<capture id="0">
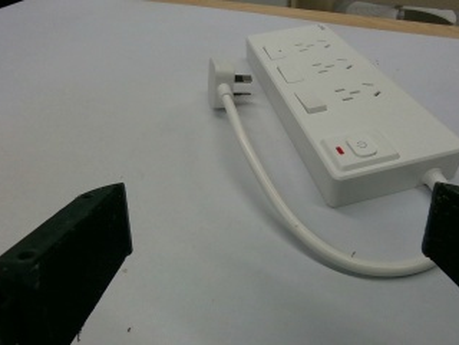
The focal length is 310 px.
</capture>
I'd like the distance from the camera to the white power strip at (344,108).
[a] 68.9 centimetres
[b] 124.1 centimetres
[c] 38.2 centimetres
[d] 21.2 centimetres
d
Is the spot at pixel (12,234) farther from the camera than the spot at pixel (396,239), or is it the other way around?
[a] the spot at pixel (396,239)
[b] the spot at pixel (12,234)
b
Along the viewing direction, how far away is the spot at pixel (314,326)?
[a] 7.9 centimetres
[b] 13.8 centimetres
b
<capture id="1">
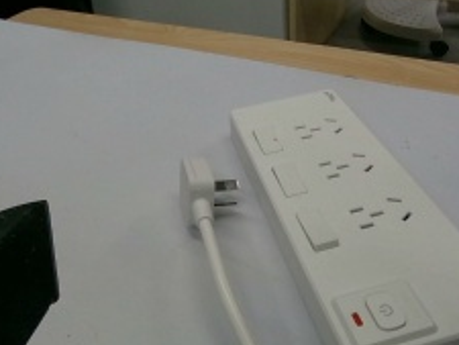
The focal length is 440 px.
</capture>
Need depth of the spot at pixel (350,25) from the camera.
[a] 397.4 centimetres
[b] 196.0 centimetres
b
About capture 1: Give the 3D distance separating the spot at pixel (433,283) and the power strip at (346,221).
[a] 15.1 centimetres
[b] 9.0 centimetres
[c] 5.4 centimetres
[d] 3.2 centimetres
c
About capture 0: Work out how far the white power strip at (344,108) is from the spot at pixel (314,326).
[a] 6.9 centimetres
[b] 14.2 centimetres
b
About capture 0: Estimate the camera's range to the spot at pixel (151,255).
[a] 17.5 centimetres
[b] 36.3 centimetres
a
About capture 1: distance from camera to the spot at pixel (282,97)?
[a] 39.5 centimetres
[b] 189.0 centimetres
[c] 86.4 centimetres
a
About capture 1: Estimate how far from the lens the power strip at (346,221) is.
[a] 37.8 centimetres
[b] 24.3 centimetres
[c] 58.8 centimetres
b
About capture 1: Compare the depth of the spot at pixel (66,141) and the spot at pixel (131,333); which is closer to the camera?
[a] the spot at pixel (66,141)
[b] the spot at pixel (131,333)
b
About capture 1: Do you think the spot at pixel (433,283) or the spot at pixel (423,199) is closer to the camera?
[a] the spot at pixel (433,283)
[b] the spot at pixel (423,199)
a
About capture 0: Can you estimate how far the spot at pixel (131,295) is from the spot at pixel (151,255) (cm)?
2.3 centimetres.
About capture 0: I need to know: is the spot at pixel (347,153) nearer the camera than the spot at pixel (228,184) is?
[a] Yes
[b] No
a
